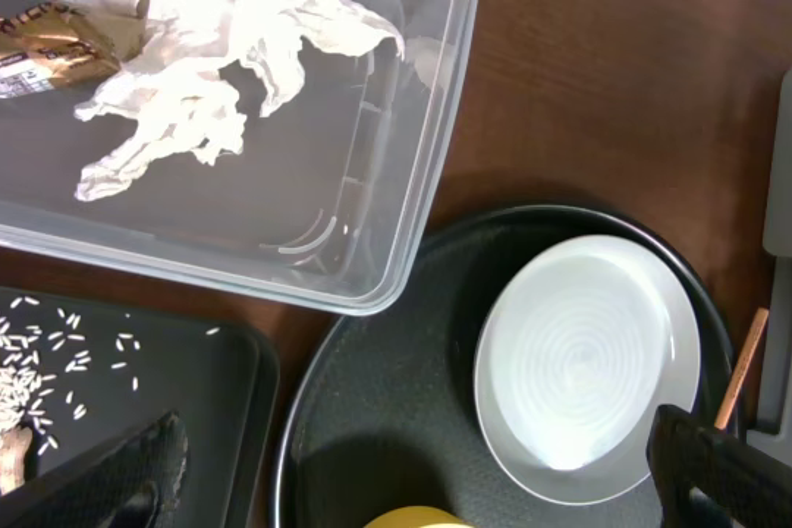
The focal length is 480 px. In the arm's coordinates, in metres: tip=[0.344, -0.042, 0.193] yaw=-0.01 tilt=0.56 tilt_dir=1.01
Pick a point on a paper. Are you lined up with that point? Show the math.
Paper: at (167, 93)
Going straight down, the gripper lands at: (314, 322)
Error right in the image ≈ -0.075 m
Error up in the image ≈ 0.116 m
Image right, in the arm's axes = (cos(yaw), sin(yaw)) = (cos(-0.01), sin(-0.01)) = (1.000, -0.010)
Image up, in the arm's axes = (-sin(yaw), cos(yaw)) = (0.010, 1.000)
Move = error right × image right + error up × image up = -0.075 × (1.000, -0.010) + 0.116 × (0.010, 1.000) = (-0.074, 0.117) m
New position = tip + move = (0.344, -0.042) + (-0.074, 0.117) = (0.270, 0.075) m
Length of the move = √((-0.074)² + 0.117²) = 0.138 m
Lined up (within 0.02 m)? 0.138 ≥ 0.02, so no
